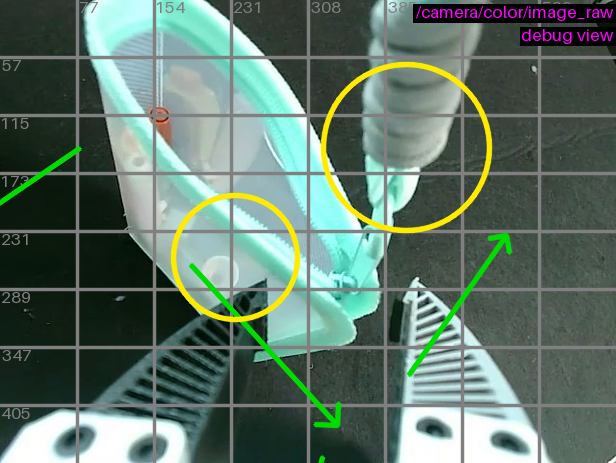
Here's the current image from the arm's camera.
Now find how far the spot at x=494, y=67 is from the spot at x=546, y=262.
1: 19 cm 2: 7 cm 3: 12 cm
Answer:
1
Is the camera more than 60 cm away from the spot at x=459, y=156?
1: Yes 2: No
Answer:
2
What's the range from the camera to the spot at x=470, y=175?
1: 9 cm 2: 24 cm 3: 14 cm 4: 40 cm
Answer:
4
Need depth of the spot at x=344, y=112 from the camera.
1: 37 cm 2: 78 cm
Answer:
1
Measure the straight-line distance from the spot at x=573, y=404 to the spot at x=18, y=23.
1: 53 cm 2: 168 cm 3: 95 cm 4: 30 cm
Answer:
1
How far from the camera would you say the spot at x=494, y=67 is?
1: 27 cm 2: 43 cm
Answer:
2
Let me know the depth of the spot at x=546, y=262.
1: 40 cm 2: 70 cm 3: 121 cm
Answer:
1
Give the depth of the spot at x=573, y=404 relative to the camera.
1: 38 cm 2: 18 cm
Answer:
1
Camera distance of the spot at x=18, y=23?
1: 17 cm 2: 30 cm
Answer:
2
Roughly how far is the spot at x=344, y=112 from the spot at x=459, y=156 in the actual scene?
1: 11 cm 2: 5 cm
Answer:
1
